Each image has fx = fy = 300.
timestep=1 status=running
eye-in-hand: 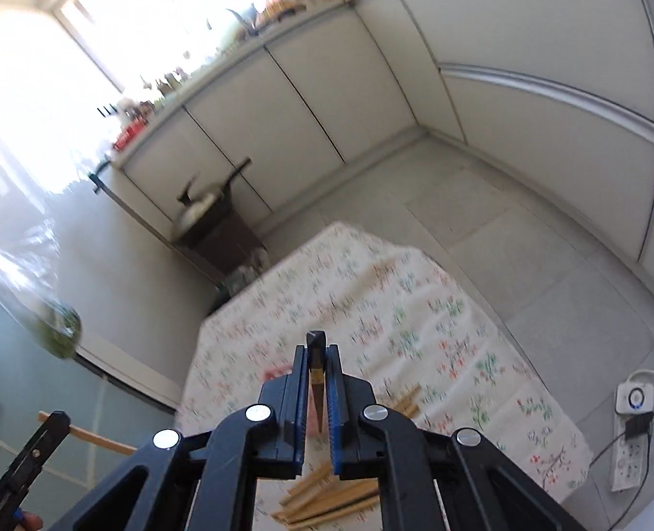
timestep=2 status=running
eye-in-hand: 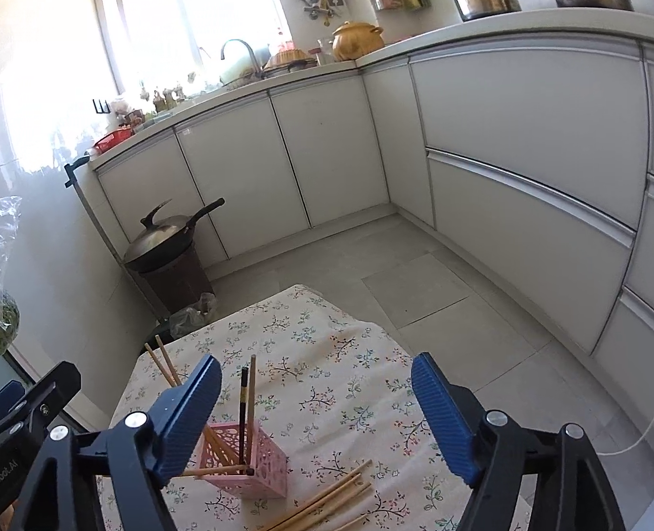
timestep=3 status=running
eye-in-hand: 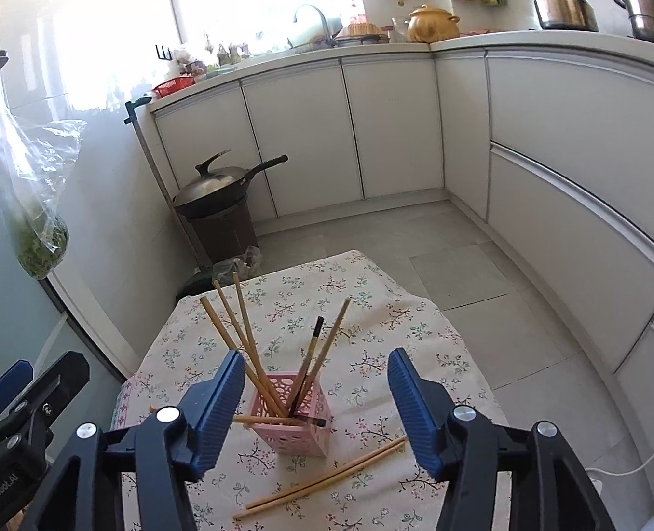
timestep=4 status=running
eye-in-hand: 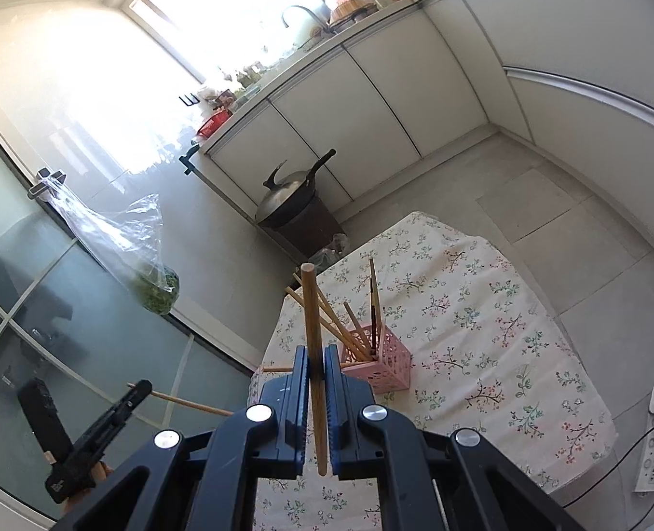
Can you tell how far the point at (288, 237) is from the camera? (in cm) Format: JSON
{"value_cm": 128.1}
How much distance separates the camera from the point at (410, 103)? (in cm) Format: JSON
{"value_cm": 114.3}
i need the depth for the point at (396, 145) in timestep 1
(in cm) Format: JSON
{"value_cm": 131.0}
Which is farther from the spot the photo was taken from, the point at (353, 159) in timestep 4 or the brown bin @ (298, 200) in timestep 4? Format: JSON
{"value": "point at (353, 159) in timestep 4"}
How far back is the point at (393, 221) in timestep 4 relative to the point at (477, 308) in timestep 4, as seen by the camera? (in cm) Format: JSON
{"value_cm": 83.2}
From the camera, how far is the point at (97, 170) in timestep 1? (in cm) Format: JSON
{"value_cm": 71.8}
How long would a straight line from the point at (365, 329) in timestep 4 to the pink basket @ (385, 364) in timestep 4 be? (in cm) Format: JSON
{"value_cm": 7.5}
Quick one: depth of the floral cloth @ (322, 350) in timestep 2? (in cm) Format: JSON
{"value_cm": 49.0}
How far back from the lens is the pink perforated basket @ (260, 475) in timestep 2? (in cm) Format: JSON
{"value_cm": 25.5}
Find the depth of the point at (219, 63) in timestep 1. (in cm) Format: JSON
{"value_cm": 90.7}
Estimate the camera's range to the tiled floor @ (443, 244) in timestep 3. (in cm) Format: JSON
{"value_cm": 110.9}
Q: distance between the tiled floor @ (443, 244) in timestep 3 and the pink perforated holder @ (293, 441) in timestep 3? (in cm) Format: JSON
{"value_cm": 99.6}
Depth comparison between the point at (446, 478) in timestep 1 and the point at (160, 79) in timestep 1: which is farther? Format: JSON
{"value": "point at (160, 79) in timestep 1"}
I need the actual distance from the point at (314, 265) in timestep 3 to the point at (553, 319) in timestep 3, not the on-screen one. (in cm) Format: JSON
{"value_cm": 73.4}
